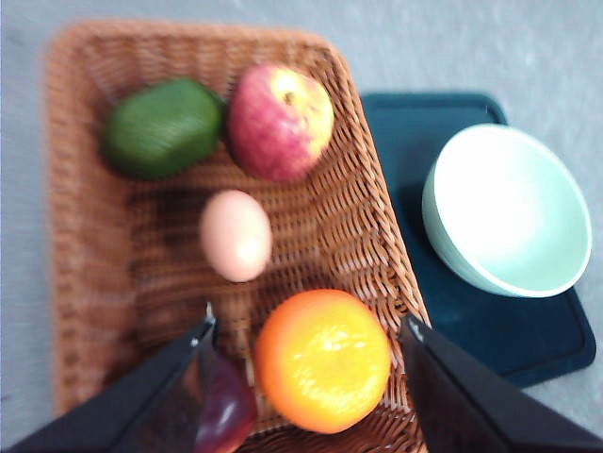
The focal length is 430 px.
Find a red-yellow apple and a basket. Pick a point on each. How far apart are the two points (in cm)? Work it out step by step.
Red-yellow apple: at (281, 109), depth ≈ 26.5 cm
Basket: at (135, 282), depth ≈ 26.9 cm
Gap across the image ≈ 14.1 cm
Depth gap = 26.9 - 26.5 = 0.4 cm
Straight-line distance = √(gap across the image² + depth gap²) = √(14.1² + 0.4²) = 14.1 cm
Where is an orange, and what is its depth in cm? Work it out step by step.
Position in the image: (323, 363)
Edge pixels: (285, 300), (360, 418)
Apparent size = √((360 - 285)² + (418 - 300)²) = 140 px
True size ≈ 7.5 cm
Distance from the camera = focal length × true size / apparent size = 430 × 7.5 / 140 = 23.0 cm
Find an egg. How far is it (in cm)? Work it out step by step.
Position in the image: (236, 235)
Edge pixels: (235, 190), (235, 281)
Apparent size = 281 - 190 = 91 px
True size ≈ 6.0 cm
Distance from the camera = focal length × true size / apparent size = 430 × 6.0 / 91 = 28.4 cm
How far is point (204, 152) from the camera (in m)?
0.286
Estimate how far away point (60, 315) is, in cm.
20.5
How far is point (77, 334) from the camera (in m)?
0.203
